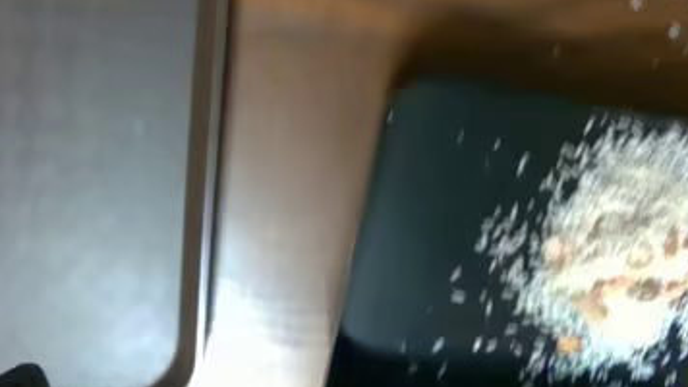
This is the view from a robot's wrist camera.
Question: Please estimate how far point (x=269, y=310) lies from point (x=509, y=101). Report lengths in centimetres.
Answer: ~16.7 cm

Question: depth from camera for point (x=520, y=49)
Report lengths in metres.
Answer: ~0.310 m

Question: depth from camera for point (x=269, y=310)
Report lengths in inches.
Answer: ~13.4 in

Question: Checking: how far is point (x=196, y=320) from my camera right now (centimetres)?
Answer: ~33.5 cm

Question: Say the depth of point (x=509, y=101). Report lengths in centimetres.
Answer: ~31.5 cm

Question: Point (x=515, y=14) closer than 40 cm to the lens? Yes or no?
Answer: Yes

